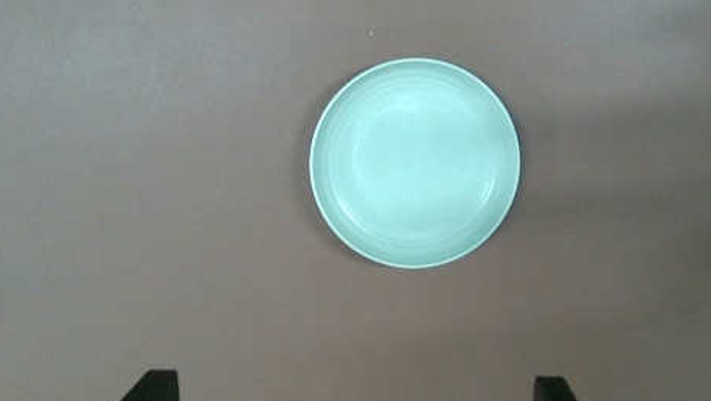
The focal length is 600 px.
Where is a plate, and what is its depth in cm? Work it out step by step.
Pixel: (415, 153)
Opposite edges: (340, 238), (489, 88)
Apparent size = sqrt((489 - 340)^2 + (238 - 88)^2) = 211 px
Actual size ≈ 18.6 cm
Distance = focal length * actual size / apparent size = 600 * 18.6 / 211 = 52.9 cm
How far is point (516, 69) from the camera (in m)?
0.531
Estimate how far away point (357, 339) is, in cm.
56.7
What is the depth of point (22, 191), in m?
0.544
